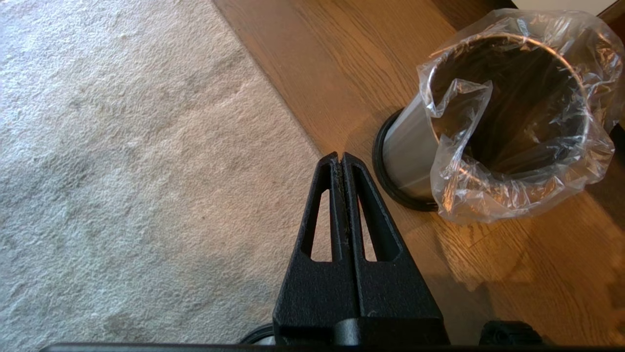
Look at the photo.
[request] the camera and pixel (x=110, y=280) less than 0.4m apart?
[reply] Nope
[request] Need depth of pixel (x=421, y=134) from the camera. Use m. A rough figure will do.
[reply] ~0.43m
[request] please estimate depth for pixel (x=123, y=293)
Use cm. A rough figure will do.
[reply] ~65cm
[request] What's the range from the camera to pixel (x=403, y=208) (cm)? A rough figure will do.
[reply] ~68cm
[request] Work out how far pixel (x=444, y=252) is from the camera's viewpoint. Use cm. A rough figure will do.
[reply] ~66cm
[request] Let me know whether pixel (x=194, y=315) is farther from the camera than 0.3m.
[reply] Yep
